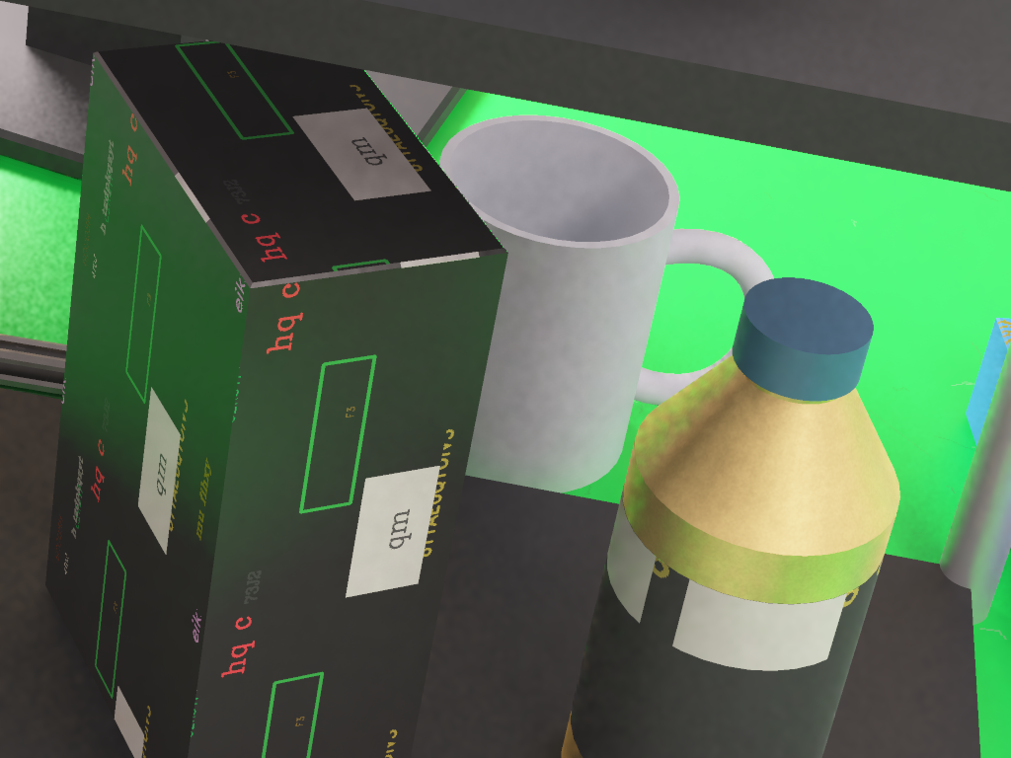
[request] camera to the box @ (x=263, y=404) distance pls
(A) 62 cm
(B) 114 cm
(C) 209 cm
(D) 34 cm
[reply] (A)
[request] Is it the bottle @ (x=742, y=547) or the mug @ (x=574, y=291) that's closer to the camera?
(A) the bottle
(B) the mug
[reply] (A)
[request] Estimate the distance that separates the box @ (x=263, y=404) and the bottle @ (x=742, y=547).
(A) 12 cm
(B) 7 cm
[reply] (A)
[request] How far away from the viewer does the surface at (x=794, y=100) sit?
(A) 192 cm
(B) 50 cm
(C) 377 cm
(D) 97 cm
[reply] (B)
